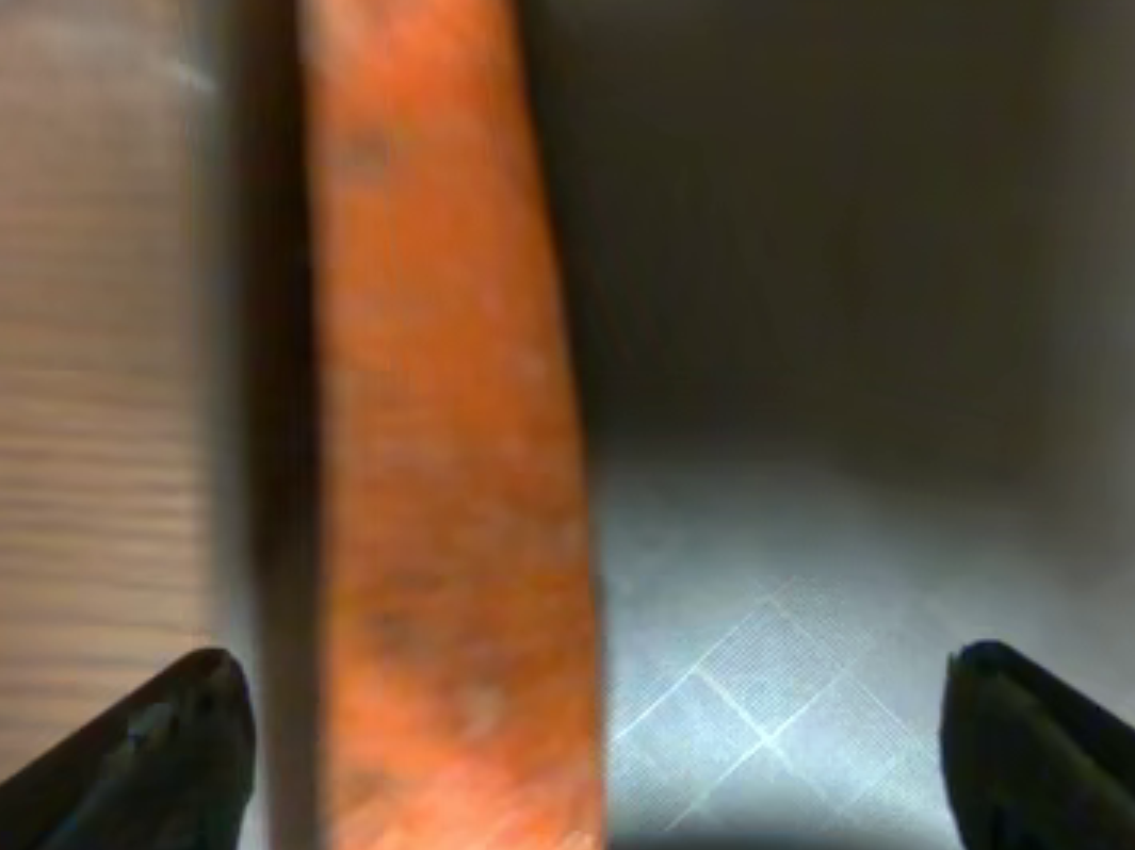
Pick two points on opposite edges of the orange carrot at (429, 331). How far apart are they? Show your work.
Physical span ≈ 2.4 cm
Edge pixels: (320, 334), (559, 328)
Span in the image = sqrt((559 - 320)^2 + (334 - 328)^2) = 239 px
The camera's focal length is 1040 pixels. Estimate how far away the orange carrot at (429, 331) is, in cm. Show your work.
Distance from the camera = focal length * physical span / span in the image = 1040 * 2.4 / 239 = 10.4 cm
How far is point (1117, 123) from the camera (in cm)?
11.6
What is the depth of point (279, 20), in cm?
12.2
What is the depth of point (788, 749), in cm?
12.6
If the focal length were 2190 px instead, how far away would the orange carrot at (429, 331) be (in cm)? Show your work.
Distance from the camera = focal length * physical span / span in the image = 2190 * 2.4 / 239 = 22.0 cm
